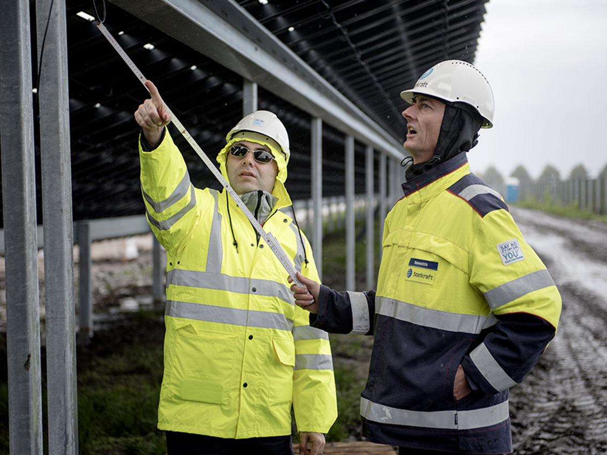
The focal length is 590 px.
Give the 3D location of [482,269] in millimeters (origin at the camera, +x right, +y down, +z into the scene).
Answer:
(548, 127, 1779)

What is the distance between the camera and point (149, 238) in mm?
28534

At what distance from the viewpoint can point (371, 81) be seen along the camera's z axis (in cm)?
615

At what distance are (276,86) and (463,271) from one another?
2876 millimetres

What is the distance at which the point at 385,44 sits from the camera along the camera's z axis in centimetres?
502

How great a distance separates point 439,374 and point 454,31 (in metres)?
4.01

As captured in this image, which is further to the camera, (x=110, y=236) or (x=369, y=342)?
(x=110, y=236)

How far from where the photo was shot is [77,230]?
890cm

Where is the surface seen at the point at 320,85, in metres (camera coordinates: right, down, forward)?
(0.15, -1.27, 5.25)

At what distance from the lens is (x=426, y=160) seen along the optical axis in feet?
6.88

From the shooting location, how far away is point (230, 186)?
2.35 m

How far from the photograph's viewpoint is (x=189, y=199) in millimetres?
2150

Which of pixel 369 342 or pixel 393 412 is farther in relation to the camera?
pixel 369 342

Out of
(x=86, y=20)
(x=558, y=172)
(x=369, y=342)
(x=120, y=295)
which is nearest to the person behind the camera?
(x=86, y=20)

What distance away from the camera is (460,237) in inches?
73.1

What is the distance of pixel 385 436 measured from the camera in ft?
6.30

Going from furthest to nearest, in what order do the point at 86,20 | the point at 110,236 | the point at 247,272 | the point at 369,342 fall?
the point at 110,236
the point at 369,342
the point at 86,20
the point at 247,272

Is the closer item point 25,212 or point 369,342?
point 25,212

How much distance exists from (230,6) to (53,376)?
212cm

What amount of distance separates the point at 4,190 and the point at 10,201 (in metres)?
0.04

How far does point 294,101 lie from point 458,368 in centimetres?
355

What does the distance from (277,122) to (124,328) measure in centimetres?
755

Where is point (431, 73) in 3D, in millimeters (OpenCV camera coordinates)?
(462, -559, 2113)
